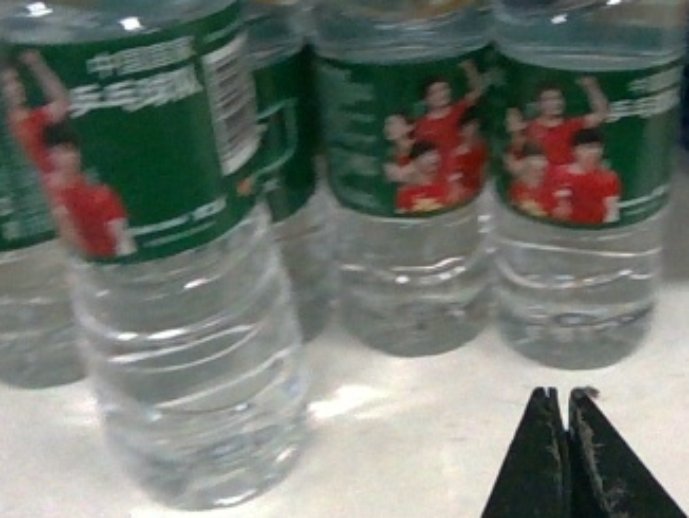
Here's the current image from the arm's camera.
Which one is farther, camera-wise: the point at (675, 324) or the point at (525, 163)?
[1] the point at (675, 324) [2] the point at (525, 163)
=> [1] the point at (675, 324)
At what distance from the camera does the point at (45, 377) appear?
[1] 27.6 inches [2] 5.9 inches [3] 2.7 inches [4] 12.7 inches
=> [4] 12.7 inches
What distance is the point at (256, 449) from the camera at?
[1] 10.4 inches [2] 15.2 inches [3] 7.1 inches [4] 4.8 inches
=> [1] 10.4 inches
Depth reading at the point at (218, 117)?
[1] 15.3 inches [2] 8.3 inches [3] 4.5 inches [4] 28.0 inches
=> [2] 8.3 inches
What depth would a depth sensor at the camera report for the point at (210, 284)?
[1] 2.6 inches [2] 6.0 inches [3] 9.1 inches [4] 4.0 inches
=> [3] 9.1 inches
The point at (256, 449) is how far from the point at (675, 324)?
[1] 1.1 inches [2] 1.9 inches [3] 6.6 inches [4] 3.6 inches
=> [3] 6.6 inches
